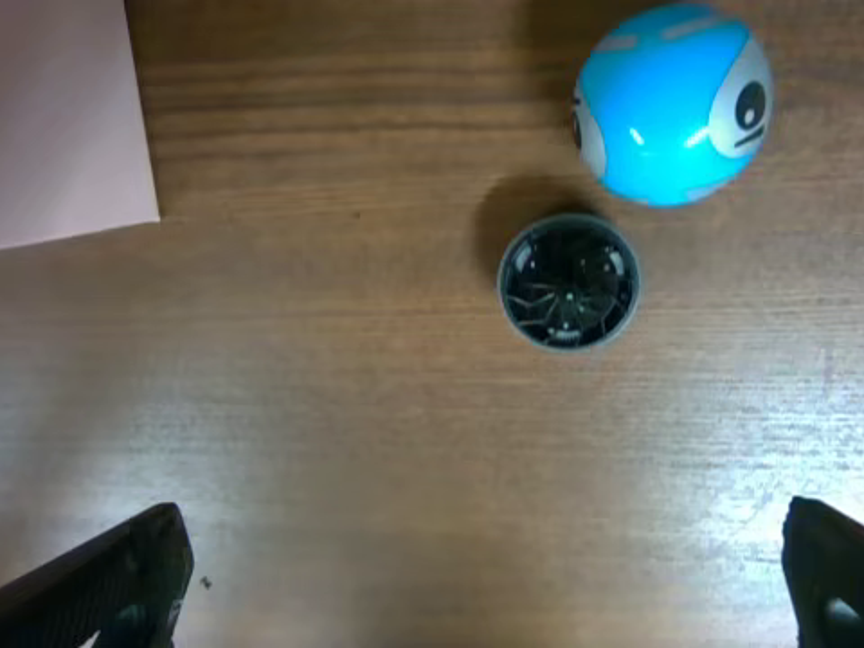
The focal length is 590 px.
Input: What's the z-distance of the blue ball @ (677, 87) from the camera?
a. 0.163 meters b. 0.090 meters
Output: a
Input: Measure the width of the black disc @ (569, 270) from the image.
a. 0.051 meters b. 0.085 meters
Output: a
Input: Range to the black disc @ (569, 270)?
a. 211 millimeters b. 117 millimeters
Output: a
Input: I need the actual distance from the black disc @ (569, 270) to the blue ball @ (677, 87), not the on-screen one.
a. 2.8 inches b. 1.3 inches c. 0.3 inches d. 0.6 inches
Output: a
